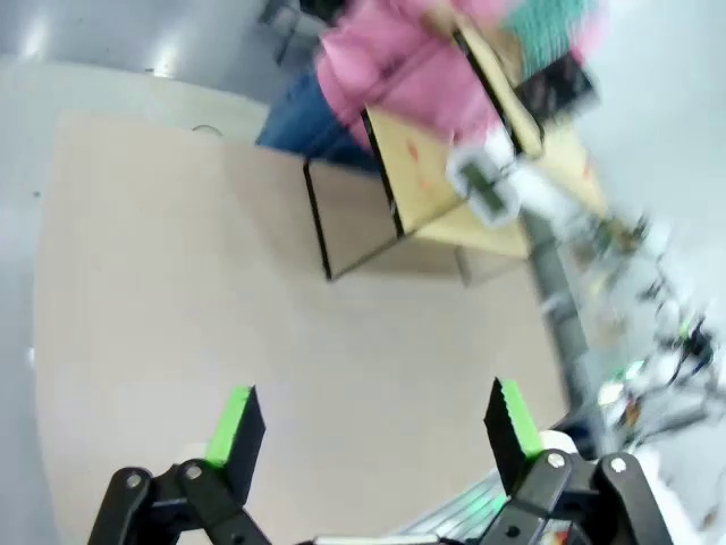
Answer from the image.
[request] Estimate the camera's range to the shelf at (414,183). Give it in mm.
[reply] 566 millimeters
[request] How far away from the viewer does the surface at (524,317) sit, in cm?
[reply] 106.7 centimeters
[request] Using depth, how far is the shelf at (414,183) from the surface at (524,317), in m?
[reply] 0.656 meters
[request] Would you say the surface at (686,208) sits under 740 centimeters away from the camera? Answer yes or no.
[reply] yes
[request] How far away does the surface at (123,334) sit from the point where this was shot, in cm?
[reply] 37.6 centimeters
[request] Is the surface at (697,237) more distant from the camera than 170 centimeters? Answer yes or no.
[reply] yes
